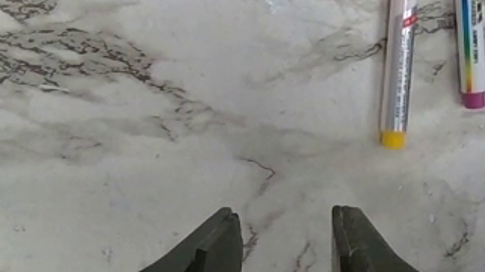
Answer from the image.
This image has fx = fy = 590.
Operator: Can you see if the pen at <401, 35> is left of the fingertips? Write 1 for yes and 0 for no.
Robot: 0
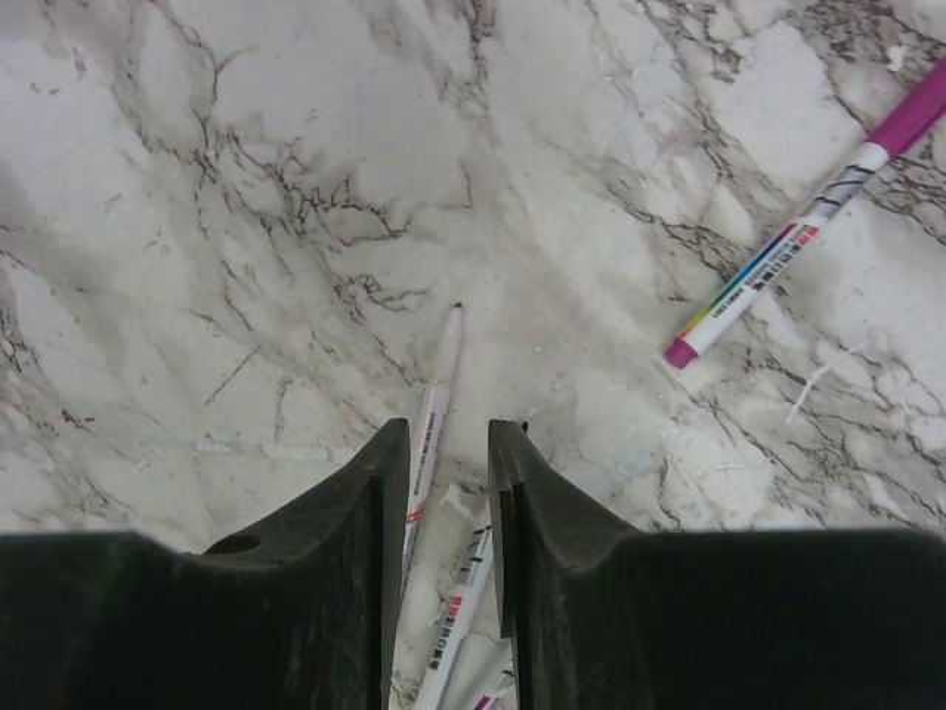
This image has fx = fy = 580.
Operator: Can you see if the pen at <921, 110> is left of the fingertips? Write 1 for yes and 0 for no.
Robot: 0
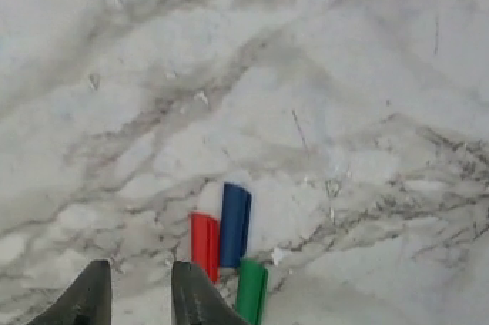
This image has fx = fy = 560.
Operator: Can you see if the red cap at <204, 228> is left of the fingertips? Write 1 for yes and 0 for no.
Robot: 0
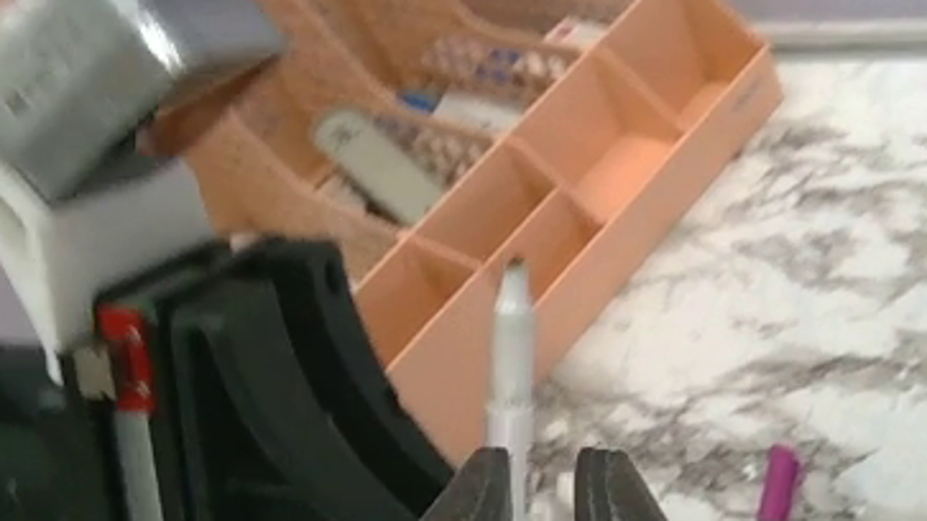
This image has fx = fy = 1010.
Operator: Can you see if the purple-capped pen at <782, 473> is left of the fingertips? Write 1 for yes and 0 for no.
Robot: 0
